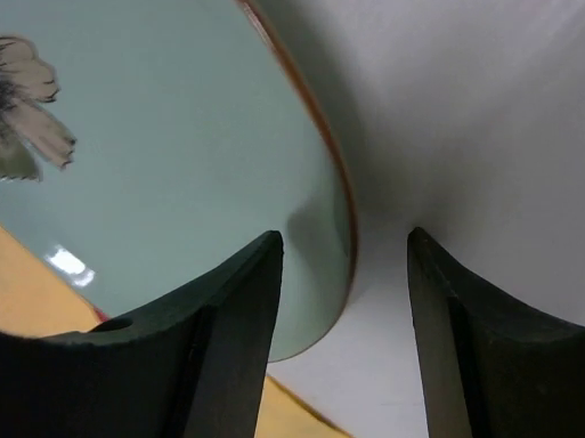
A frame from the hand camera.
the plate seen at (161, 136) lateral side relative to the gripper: Left
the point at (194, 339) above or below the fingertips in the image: Below
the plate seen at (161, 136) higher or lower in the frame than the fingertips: Higher
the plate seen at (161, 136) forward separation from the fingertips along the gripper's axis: 1.4 in
